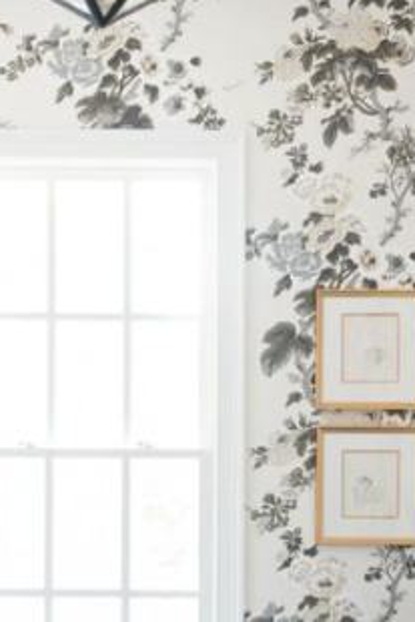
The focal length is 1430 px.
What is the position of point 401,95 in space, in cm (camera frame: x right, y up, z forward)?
(54, 60, 406)

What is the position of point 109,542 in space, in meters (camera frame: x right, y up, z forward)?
(-0.27, -0.64, 3.95)

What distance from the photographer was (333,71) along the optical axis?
4049 mm

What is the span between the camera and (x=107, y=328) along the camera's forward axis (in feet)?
13.2

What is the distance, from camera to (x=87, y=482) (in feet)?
13.0

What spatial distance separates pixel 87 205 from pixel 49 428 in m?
0.63

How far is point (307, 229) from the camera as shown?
400 cm

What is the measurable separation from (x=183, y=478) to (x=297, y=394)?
1.30 feet

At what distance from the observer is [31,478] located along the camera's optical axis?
3955 mm

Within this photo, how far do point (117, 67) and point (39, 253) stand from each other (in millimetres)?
558

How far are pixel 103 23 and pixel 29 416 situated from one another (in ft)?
7.09

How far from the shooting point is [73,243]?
13.2 ft

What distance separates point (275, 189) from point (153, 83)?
448 mm

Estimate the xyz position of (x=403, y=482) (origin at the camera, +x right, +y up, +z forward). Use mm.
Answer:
(538, -471, 3942)

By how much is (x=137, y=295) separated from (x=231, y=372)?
0.34 metres

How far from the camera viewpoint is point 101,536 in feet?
13.0

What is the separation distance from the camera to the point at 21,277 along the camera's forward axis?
4.00 m

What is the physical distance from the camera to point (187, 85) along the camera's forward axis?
13.2 feet
